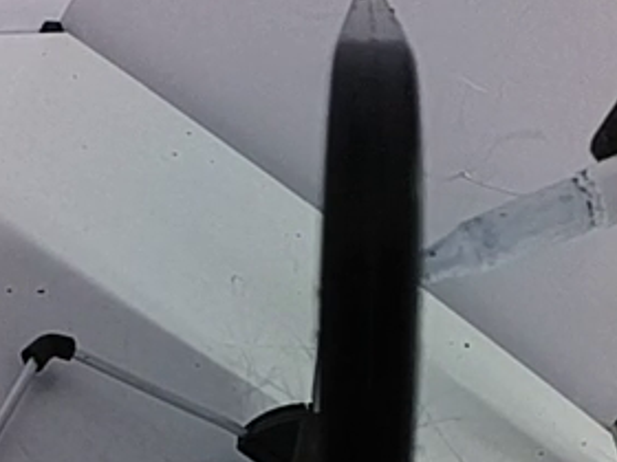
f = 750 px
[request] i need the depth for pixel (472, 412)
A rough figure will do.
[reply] about 55 centimeters
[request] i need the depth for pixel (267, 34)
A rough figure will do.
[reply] about 73 centimeters
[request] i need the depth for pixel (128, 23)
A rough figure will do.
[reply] about 76 centimeters
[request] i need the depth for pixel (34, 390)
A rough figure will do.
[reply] about 29 centimeters
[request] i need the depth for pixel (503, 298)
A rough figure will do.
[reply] about 74 centimeters
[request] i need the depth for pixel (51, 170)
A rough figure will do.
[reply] about 47 centimeters
